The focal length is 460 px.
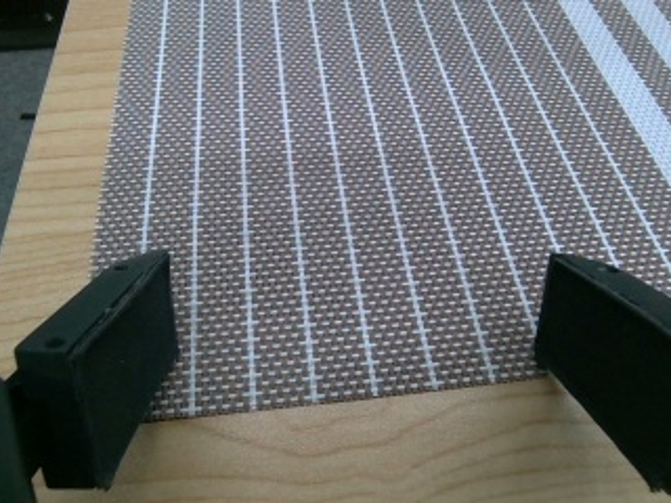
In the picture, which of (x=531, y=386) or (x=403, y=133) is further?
(x=403, y=133)

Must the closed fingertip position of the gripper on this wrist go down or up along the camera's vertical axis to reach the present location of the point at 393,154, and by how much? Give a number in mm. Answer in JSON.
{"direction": "up", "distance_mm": 35}

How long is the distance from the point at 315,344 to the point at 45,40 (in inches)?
52.36

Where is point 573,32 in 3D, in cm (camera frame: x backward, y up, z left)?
(-15.7, 7.4, -8.1)

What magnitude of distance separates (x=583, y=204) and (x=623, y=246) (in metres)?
0.014

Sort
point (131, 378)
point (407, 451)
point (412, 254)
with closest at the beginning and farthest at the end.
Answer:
point (131, 378) < point (407, 451) < point (412, 254)

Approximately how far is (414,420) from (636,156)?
0.099m

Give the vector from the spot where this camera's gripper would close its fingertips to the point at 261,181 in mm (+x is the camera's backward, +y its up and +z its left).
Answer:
(-8, 26, 25)

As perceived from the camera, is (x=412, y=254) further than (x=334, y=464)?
Yes

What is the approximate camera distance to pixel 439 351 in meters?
0.101

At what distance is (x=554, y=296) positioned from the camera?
0.085 metres

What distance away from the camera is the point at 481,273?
0.111 m

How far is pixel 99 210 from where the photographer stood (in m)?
0.116

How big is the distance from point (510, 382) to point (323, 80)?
0.101 metres

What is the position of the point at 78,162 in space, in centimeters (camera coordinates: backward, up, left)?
(-12.3, 2.5, 7.2)

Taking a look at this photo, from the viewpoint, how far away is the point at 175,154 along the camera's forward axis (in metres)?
0.125

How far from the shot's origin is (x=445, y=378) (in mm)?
98

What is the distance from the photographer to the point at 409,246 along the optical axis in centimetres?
11.4

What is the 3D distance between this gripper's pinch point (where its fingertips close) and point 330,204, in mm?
21

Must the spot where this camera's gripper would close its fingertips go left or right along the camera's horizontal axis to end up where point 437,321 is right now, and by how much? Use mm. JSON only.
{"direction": "right", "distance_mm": 18}

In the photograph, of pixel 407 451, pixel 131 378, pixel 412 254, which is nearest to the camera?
pixel 131 378

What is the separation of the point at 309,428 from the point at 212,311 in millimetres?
34

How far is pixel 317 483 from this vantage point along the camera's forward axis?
0.287 ft

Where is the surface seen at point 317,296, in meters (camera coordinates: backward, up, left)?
(-0.106, -0.011, 0.004)

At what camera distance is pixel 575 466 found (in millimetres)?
91
